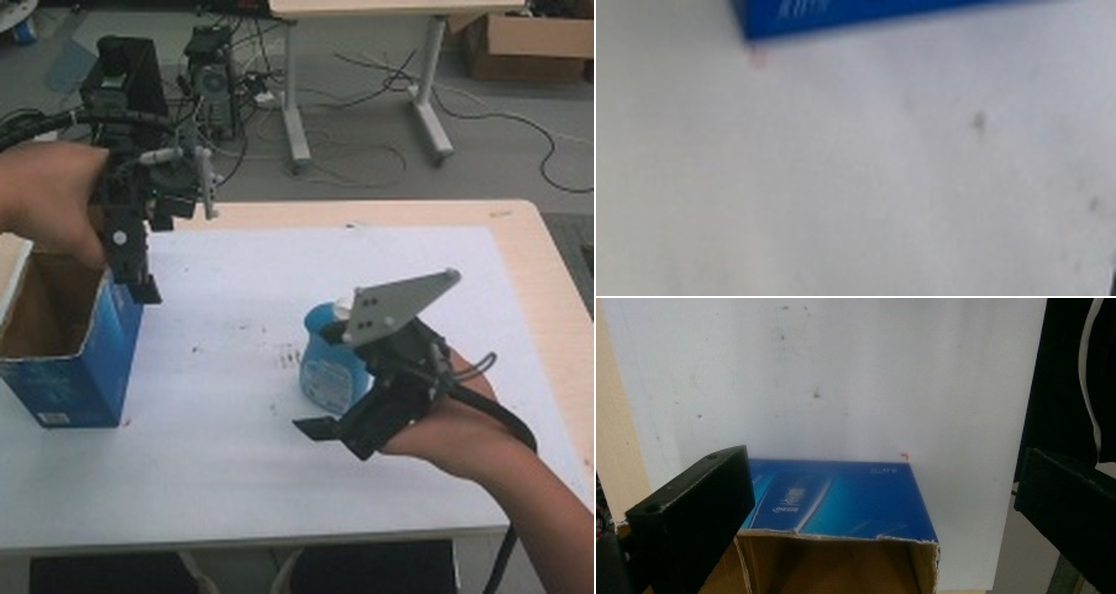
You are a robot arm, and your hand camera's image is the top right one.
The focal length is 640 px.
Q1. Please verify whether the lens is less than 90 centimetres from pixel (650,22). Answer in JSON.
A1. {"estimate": true}

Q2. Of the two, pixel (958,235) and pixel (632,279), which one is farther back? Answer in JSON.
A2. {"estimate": "pixel (958,235)"}

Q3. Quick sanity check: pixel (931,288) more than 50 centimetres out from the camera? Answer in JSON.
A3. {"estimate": false}

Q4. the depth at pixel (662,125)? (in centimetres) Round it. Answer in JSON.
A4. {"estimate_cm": 35}

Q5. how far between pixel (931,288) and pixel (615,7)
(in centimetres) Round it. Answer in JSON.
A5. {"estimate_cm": 26}

